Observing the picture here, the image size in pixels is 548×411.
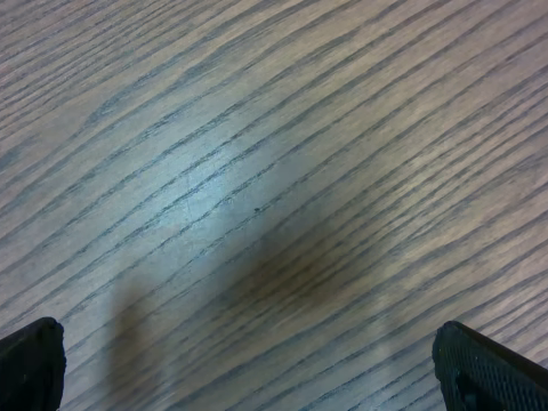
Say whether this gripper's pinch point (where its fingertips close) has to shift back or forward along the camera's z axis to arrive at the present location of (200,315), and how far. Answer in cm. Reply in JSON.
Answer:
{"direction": "forward", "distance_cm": 5.0}

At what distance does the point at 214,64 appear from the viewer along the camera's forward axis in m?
0.153

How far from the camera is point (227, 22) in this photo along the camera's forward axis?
155 millimetres

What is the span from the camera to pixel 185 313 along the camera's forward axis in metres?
0.145

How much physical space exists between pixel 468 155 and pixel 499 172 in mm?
15

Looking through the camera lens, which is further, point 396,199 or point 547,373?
point 396,199

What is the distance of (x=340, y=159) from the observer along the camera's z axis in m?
0.153

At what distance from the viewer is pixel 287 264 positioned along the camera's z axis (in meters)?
0.149

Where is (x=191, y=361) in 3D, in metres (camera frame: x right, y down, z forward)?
(-0.032, 0.061, 0.143)

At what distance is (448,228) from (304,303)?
2.61 inches

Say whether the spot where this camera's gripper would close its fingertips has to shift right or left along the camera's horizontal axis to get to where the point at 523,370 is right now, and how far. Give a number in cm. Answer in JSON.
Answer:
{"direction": "right", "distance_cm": 5.0}

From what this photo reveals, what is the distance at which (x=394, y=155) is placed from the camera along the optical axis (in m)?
0.155

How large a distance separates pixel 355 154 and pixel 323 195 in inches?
0.86

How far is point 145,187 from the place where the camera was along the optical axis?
0.484 ft

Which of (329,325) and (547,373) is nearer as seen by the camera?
(547,373)

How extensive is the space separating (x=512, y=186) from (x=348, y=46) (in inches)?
3.54

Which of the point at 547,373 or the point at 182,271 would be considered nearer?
the point at 547,373

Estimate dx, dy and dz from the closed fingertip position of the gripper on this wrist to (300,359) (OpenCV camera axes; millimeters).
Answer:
(15, 26, 51)

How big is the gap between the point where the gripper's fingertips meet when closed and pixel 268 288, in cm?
5.3

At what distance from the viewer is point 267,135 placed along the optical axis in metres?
0.152

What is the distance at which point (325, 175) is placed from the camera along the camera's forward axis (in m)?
0.152

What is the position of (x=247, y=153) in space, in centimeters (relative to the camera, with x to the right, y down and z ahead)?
(-1.1, -2.1, 15.1)

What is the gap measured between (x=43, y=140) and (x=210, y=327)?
101mm

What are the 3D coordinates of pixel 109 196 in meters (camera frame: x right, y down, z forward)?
(-0.067, -0.003, 0.146)

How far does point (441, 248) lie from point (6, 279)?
0.175 meters
